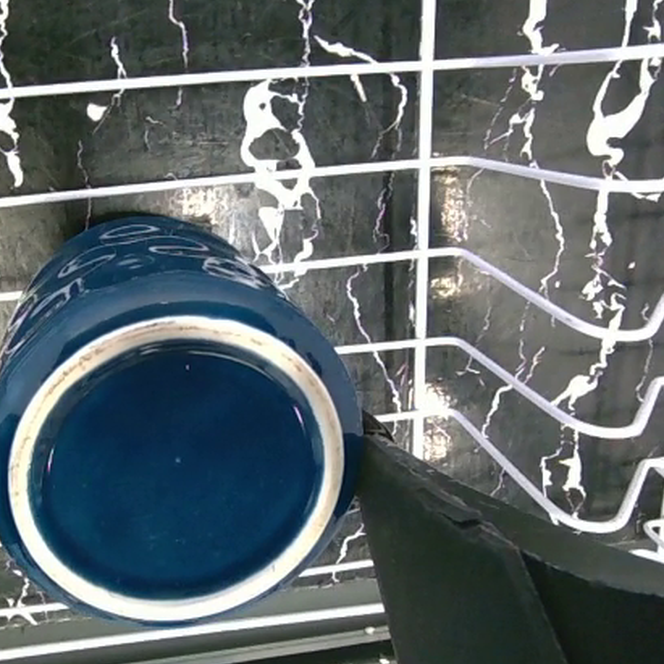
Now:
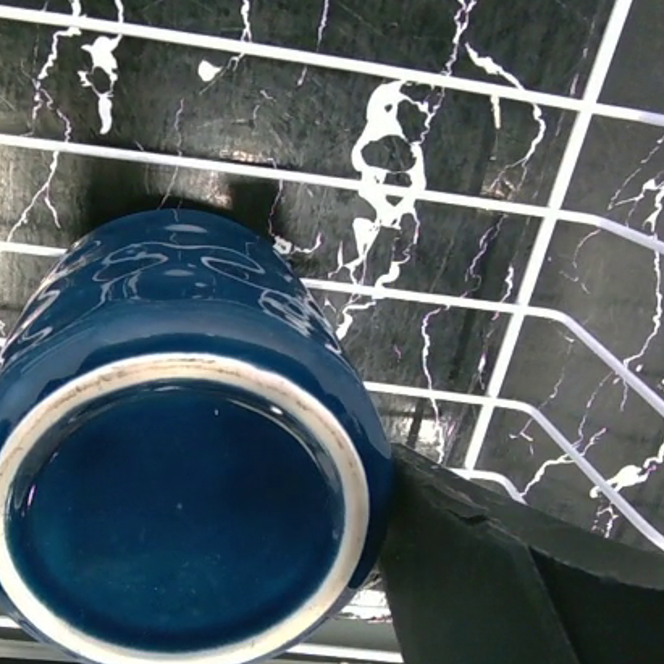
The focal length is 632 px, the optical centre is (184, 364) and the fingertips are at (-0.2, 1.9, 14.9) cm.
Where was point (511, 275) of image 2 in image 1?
[414, 226]
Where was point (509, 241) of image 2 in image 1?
[404, 197]
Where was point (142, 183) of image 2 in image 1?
[63, 220]
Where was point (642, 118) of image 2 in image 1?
[485, 64]
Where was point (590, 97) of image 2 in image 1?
[427, 57]
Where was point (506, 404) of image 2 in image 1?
[436, 342]
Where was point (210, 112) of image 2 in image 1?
[107, 146]
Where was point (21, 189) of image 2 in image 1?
out of view
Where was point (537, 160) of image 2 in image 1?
[408, 121]
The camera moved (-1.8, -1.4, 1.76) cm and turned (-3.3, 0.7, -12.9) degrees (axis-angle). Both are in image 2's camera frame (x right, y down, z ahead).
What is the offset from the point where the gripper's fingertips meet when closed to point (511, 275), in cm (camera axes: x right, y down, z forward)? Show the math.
In image 1: (414, 226)
Lens distortion: small
Corrected for the turn = (414, 226) rotated by (3.3, -0.7, 12.9) degrees = (437, 243)
Shift in x = 437 - 511 = -74 px
Pixels from centre = 437 - 184 = 253 px
Depth = (focal length × move right - pixels from centre × move ahead) / shift = (632 × (-1.8) - 253 × 1.76) / (-74) = (-1137.6 - 445.28) / (-74) = -1582.88 / (-74) = 21.4 cm
Right of the camera ≈ 11.2 cm
Down from the camera ≈ -3.1 cm
From the fingertips = (right, down, depth) - fingertips = (11.2, -3.1, 21.4) - (-0.2, 1.9, 14.9) = (11.4, -5.0, 6.5) cm
Between the fingers? no
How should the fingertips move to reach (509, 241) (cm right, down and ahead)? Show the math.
In image 1: (404, 197)
Lens distortion: small
Corrected for the turn = (404, 197) rotated by (3.3, -0.7, 12.9) degrees = (435, 212)
Shift in x = 435 - 509 = -74 px
Pixels from centre = 435 - 184 = 251 px
Depth = (focal length × move right - pixels from centre × move ahead) / shift = (632 × (-1.8) - 251 × 1.76) / (-74) = (-1137.6 - 441.76) / (-74) = -1579.36 / (-74) = 21.3 cm
Right of the camera = (x - centre x) × depth / focal length = (509 - 184) × 21.3 / 632 = 11.0 cm
Down from the camera = (y - centre y) × depth / focal length = (241 - 364) × 21.3 / 632 = -4.1 cm
From the fingertips = (right, down, depth) - fingertips = (11.0, -4.1, 21.3) - (-0.2, 1.9, 14.9) = (11.2, -6.0, 6.4) cm
Between the fingers? no
